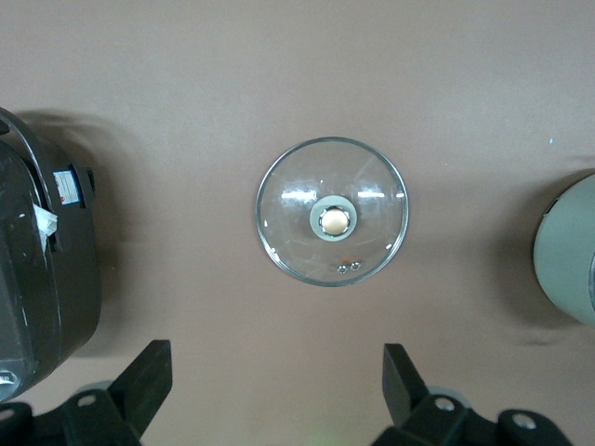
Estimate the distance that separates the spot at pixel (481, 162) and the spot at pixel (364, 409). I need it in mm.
It comes to 471 mm.
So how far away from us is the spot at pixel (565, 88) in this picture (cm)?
Around 53.5 cm.
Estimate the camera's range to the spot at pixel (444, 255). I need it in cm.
I'd estimate 59.0 cm.
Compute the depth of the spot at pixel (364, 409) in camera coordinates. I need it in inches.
Roughly 25.5 in from the viewpoint.
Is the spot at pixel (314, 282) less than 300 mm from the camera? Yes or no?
No.
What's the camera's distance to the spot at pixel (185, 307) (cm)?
Close to 61.8 cm.
